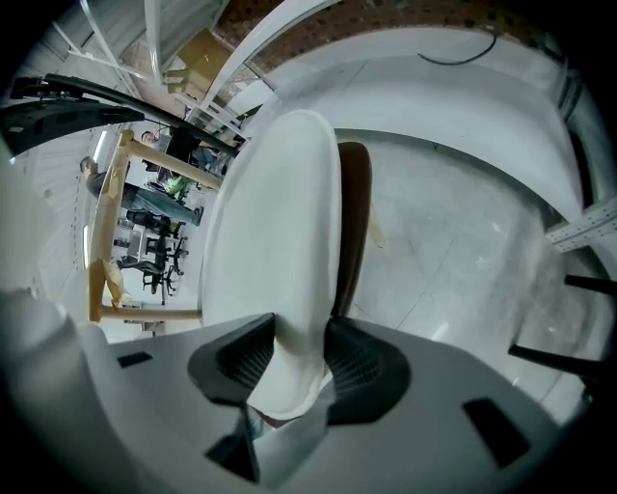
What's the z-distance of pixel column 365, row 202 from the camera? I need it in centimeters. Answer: Along the camera's viewing axis, pixel column 365, row 202 is 12.8 centimeters out.
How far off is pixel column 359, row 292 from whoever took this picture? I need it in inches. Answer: In this image, the depth of pixel column 359, row 292 is roughly 19.3 inches.
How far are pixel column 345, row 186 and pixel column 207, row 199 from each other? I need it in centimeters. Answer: The real-world distance between pixel column 345, row 186 and pixel column 207, row 199 is approximately 238.2 centimeters.
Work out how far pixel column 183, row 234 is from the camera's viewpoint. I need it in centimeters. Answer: The camera sees pixel column 183, row 234 at a depth of 241.3 centimeters.
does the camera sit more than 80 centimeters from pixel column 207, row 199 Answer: yes
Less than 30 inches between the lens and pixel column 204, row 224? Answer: no
